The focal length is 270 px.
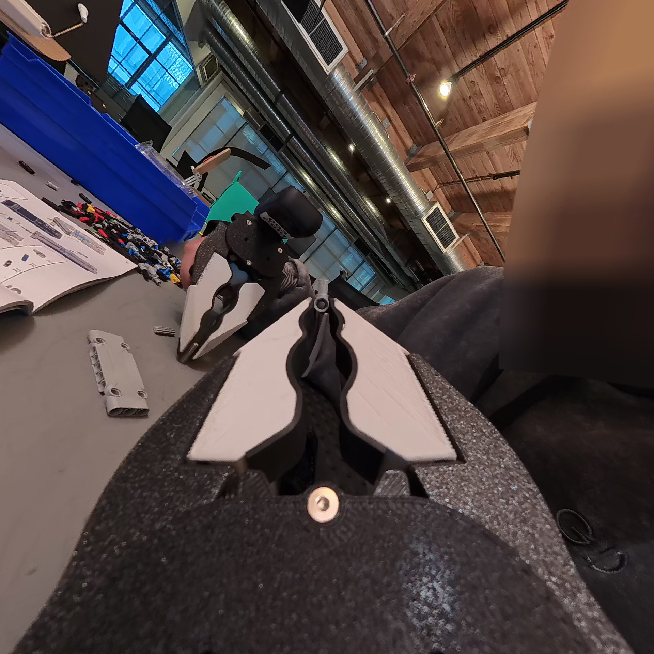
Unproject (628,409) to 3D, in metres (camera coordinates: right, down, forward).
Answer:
(0.264, 0.072, 0.240)

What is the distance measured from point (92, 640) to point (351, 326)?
3.73 inches

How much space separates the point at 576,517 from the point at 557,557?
25.1cm

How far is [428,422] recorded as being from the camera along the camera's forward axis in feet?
0.235

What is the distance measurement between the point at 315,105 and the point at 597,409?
18.660ft

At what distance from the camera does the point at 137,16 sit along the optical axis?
456.3cm

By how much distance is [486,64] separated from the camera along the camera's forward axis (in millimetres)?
2546

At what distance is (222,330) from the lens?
0.271 metres

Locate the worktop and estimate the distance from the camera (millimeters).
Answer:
(53,478), 118 millimeters

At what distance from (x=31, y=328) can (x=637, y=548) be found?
41.2cm

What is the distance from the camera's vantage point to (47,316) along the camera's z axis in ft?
0.603

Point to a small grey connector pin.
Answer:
(321, 303)

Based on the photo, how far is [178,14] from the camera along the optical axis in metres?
3.858

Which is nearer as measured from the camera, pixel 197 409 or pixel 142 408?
pixel 197 409

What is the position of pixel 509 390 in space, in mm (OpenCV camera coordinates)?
(207, 73, 312)

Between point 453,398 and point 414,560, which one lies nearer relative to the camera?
point 414,560

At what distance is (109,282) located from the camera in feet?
0.899

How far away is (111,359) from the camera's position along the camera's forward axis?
0.187m
